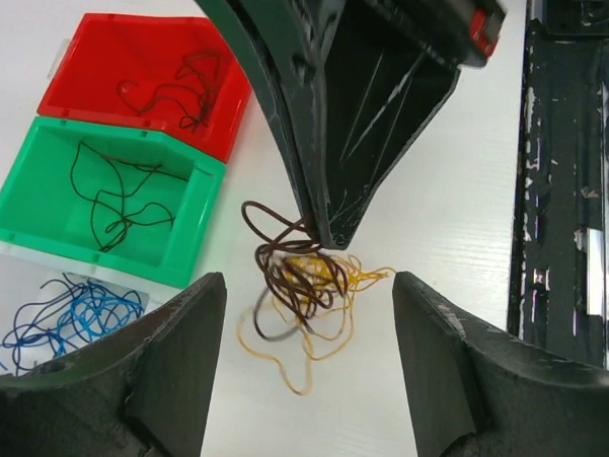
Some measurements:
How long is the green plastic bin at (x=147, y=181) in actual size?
18.4 cm
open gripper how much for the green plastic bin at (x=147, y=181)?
11.9 cm
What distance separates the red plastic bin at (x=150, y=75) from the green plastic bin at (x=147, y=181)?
13.4 cm
